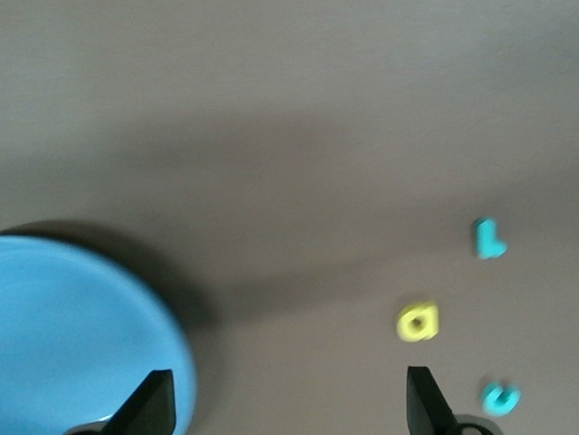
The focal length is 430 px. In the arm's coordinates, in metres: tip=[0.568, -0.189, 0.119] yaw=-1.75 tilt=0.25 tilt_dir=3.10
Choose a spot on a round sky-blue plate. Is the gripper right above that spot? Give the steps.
Round sky-blue plate: pixel (47, 337)
Spot straight below the gripper: (296, 249)
Gap right in the image ~ -0.170 m
Gap up in the image ~ -0.055 m
Image right, in the arm's axes = (cos(yaw), sin(yaw)) = (cos(-1.75), sin(-1.75)) = (-0.178, -0.984)
Image up, in the arm's axes = (-sin(yaw), cos(yaw)) = (0.984, -0.178)
Move = gap right * image right + gap up * image up = -0.170 * (-0.178, -0.984) + (-0.055) * (0.984, -0.178) = (-0.024, 0.177) m
Target = tip + move = (0.568, -0.189) + (-0.024, 0.177) = (0.544, -0.012) m
Distance to move = sqrt((-0.024)**2 + 0.177**2) = 0.179 m
Lined up (within 0.02 m)? 0.179 >= 0.02, so no
